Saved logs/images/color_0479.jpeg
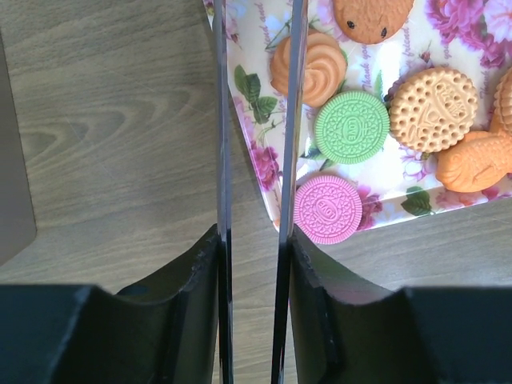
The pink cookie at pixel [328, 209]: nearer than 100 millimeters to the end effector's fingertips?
Yes
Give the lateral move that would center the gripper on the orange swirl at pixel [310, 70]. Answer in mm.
Something like 30 millimeters to the right.
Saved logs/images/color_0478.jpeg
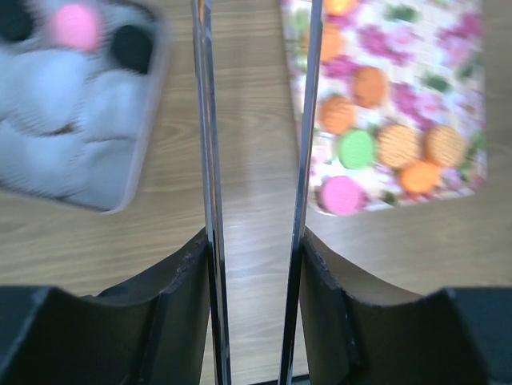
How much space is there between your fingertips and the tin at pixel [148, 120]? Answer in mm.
Looks like 220 millimeters.
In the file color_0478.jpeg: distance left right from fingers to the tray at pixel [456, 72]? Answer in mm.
Approximately 230 millimeters to the right.
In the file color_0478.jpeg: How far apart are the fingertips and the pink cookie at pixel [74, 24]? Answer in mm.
I'd put it at 269 millimeters.
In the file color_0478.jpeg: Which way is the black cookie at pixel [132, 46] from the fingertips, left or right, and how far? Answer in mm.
About 116 millimeters to the left.
